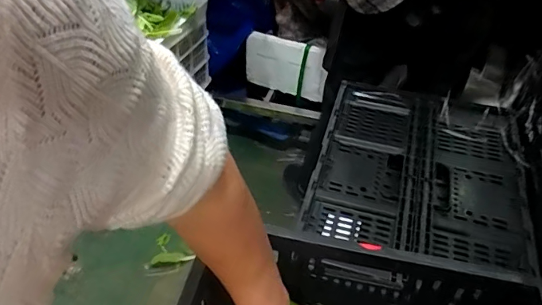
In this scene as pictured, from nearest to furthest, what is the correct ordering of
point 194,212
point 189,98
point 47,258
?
point 47,258 → point 189,98 → point 194,212

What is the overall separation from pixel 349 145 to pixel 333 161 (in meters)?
0.070

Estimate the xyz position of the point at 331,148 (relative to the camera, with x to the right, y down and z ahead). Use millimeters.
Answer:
(128, -8, 971)

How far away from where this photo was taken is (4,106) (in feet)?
0.471

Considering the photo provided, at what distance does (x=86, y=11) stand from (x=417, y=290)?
529 millimetres

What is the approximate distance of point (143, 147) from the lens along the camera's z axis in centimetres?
23.7

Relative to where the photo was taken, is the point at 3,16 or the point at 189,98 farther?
the point at 189,98

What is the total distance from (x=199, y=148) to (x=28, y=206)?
131mm

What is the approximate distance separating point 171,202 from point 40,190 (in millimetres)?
114

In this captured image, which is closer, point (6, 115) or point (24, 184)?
point (6, 115)

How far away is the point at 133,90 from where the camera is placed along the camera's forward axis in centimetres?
20.9

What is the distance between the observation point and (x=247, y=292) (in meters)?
0.434

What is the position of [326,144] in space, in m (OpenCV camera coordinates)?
(0.119, -0.015, 0.975)

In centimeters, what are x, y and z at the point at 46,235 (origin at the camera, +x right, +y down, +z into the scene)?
(-9.7, 3.6, 18.6)

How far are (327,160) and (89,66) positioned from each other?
781 mm

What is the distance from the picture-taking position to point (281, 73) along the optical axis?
170.2cm

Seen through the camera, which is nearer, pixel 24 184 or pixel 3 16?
pixel 3 16

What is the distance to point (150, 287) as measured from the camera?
4.495ft

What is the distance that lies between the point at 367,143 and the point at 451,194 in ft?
0.643

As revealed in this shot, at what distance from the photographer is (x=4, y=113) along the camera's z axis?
0.475ft

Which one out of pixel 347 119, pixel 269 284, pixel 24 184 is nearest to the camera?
pixel 24 184

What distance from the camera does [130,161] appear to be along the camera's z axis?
231mm

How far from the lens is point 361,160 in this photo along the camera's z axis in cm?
95.4
